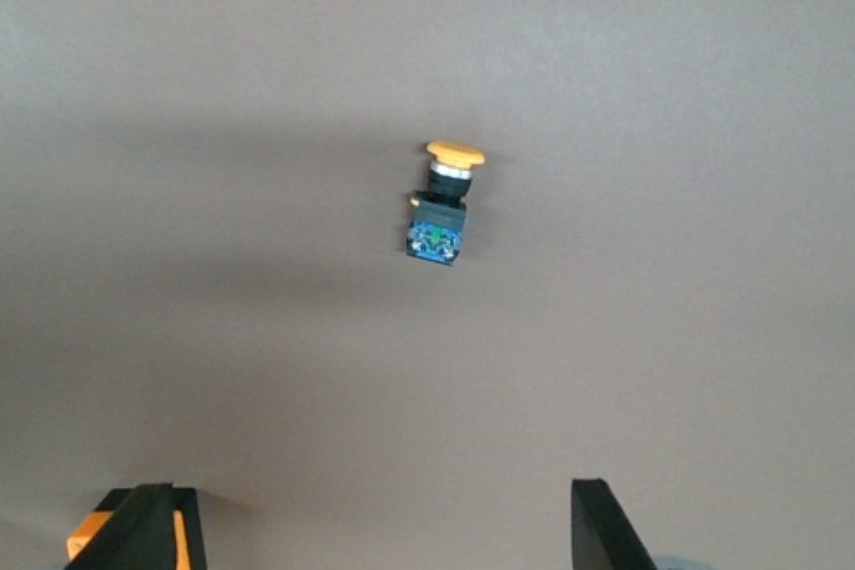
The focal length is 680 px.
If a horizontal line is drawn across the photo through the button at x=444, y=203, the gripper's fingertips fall below it.
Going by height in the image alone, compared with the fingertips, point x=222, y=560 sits lower.
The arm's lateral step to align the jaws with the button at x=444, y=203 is 31 mm to the right.
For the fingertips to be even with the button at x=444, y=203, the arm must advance 301 mm.
